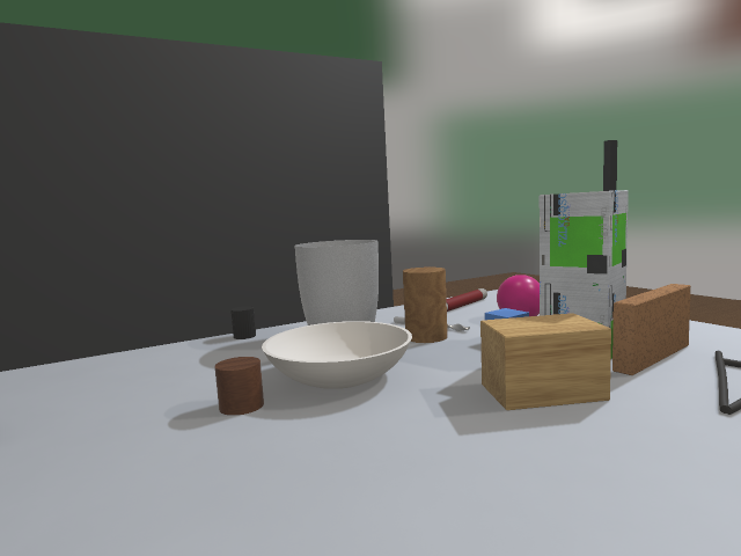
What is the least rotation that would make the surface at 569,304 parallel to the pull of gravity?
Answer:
around 0°
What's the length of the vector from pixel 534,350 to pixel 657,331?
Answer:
around 140 millimetres
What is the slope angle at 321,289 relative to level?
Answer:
around 86°
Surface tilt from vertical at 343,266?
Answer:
around 1°
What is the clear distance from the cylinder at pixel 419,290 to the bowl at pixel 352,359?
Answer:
around 52 millimetres
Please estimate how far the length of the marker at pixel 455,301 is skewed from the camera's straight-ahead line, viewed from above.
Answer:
around 43°
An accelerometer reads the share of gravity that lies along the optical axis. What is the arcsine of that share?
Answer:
around 8°
